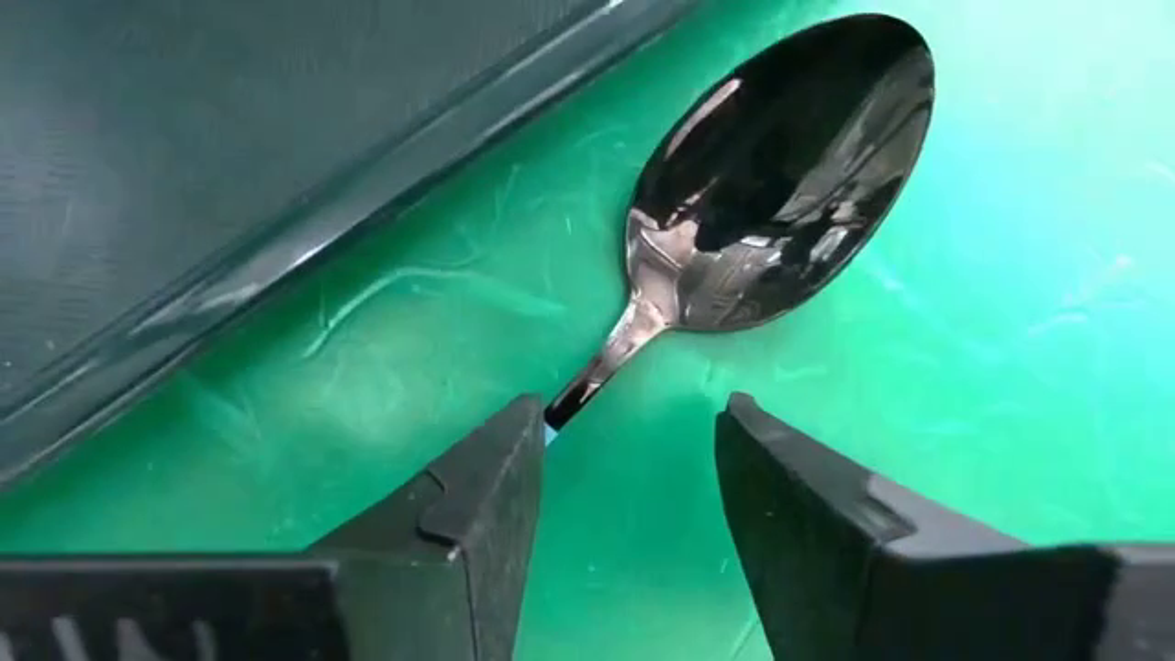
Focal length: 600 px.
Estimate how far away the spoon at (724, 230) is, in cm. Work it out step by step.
Real size ≈ 3.9 cm
Edges: (646, 161), (804, 302)
Size in pixels = √((804 − 646)² + (302 − 161)²) = 212 px
Depth = focal length × real size / size in pixels = 600 × 3.9 / 212 = 11.0 cm
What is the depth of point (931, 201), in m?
0.12
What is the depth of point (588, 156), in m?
0.12
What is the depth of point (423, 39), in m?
0.12
